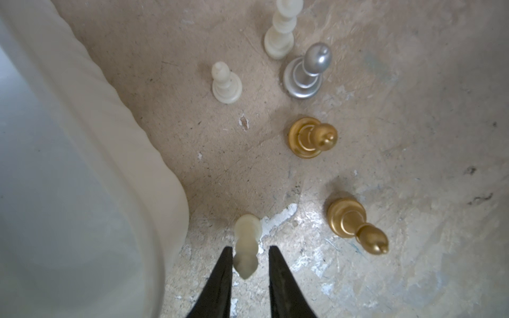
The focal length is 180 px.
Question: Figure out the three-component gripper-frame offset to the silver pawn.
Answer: 3.1 centimetres right, 7.5 centimetres up and 5.4 centimetres forward to get there.

